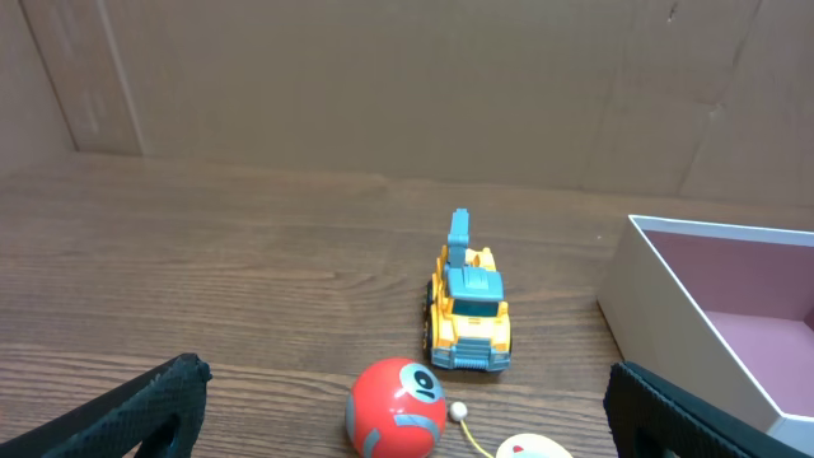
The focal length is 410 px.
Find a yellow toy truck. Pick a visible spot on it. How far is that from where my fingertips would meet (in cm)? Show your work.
Where the fingertips would meet: pixel (404, 376), depth ~ 9.5 cm
Yellow toy truck: pixel (467, 330), depth ~ 28.7 cm
Forward = object depth - fingertip depth = 28.7 - 9.5 = 19.2 cm
Right of the fingertips ~ 4.1 cm
Down from the fingertips ~ 3.6 cm
Total distance = sqrt(forward**2 + right**2 + down**2) = sqrt(19.2**2 + 4.1**2 + 3.6**2) = 20.0 cm
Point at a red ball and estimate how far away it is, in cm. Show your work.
Pixel: (397, 402)
Edges: (346, 407), (445, 407)
Size in pixels = 445 - 346 = 99 px
Actual size ~ 5.5 cm
Depth = focal length * actual size / size in pixels = 410 * 5.5 / 99 = 22.8 cm
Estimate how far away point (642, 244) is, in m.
0.315
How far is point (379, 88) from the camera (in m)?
0.556
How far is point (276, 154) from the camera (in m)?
0.612
